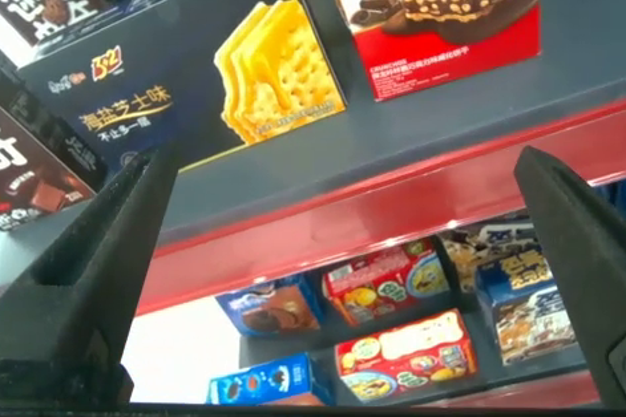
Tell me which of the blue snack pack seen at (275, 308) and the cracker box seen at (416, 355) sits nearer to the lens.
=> The cracker box.
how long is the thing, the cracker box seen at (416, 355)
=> Roughly 5.9 in.
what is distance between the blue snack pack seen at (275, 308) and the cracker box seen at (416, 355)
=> Roughly 8.2 in.
